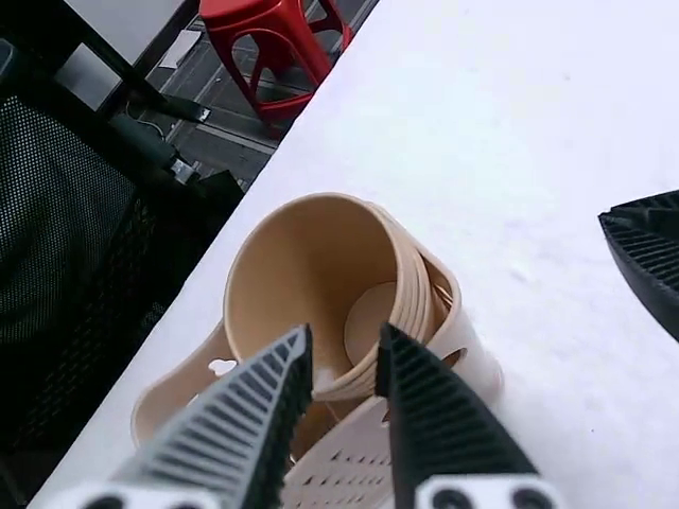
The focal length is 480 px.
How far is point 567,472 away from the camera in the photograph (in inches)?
10.40

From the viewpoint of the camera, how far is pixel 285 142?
42.3cm

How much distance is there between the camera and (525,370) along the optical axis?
288 mm

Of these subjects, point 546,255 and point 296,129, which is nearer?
point 546,255

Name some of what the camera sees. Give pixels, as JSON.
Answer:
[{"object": "red stool", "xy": [271, 42]}, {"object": "black mesh chair", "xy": [63, 265]}, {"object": "beige basket", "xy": [170, 391]}]

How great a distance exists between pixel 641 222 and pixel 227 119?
154.3 cm

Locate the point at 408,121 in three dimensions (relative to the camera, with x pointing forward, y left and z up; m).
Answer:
(0.383, -0.064, 0.101)

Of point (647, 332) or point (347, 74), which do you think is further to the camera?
point (347, 74)

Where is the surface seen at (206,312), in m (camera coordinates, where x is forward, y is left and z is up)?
(0.389, 0.098, -0.051)

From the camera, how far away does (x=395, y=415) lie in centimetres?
9.6

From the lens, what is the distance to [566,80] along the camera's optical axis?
347 mm

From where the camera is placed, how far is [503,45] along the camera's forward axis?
0.38 meters

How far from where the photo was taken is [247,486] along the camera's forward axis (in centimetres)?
7.9

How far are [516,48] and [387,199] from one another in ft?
0.50

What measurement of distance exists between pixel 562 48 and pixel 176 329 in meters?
0.37

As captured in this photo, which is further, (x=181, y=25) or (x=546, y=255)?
(x=181, y=25)

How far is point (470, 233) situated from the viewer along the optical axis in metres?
0.33

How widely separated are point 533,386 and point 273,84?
1.38 meters
